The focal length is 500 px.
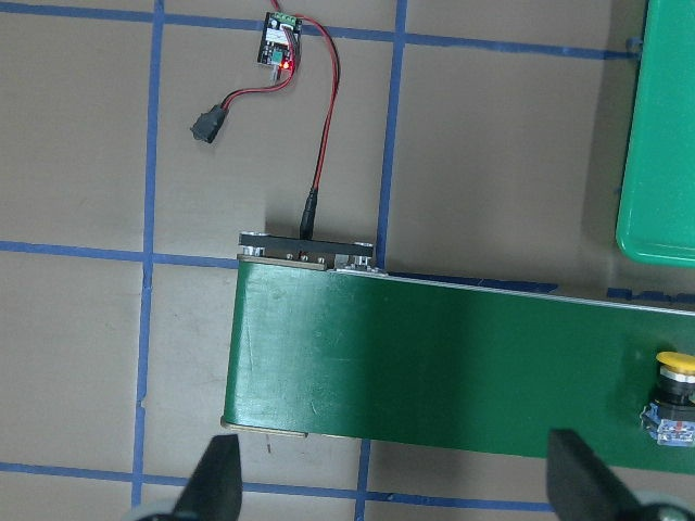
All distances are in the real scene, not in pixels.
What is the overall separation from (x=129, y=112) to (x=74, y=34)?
0.093 m

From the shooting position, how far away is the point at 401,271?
522 millimetres

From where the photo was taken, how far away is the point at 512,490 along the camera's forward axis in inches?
21.34

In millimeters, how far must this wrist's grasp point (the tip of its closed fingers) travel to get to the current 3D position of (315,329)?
294

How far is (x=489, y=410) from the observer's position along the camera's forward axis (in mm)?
457

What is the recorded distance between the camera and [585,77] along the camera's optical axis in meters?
0.505

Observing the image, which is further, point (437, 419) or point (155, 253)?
point (155, 253)

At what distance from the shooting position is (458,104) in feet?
1.665

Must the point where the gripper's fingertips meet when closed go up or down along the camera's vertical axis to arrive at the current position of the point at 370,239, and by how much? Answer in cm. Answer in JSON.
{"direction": "up", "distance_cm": 8.1}

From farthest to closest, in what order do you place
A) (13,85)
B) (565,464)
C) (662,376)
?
1. (13,85)
2. (662,376)
3. (565,464)

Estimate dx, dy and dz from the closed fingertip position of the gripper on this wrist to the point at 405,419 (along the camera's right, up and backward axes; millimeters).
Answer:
(38, -85, -297)

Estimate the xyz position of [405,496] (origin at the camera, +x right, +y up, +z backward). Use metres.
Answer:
(0.059, -0.253, -0.543)

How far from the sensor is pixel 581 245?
1.705 ft

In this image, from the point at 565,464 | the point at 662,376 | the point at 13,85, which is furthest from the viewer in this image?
the point at 13,85

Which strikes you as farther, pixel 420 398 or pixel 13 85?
pixel 13 85

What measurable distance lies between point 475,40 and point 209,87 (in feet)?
0.886

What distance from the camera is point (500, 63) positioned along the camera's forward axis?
0.504 metres

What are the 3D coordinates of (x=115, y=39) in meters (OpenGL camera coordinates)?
(-0.234, 0.223, -0.501)

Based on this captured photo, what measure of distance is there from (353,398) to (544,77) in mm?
368

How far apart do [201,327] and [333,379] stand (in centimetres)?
16.3

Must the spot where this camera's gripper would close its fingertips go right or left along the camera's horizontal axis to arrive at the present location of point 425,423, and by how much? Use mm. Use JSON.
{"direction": "right", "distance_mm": 55}

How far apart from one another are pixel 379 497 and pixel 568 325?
10.74 inches

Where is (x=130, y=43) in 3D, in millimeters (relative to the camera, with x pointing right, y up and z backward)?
(-219, 218, -502)

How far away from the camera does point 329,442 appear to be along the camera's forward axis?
21.16 inches

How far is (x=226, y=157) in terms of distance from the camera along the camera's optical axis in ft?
1.678

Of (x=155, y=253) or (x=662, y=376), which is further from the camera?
(x=155, y=253)

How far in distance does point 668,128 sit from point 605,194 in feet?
0.292
